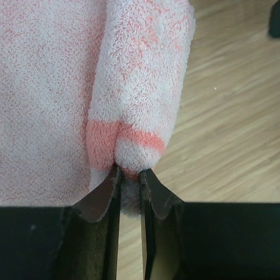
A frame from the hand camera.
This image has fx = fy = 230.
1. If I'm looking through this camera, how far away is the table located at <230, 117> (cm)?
18.3 centimeters
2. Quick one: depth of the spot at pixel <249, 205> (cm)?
3.5 centimeters
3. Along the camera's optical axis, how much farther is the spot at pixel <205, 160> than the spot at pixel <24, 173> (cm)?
5.5 centimeters
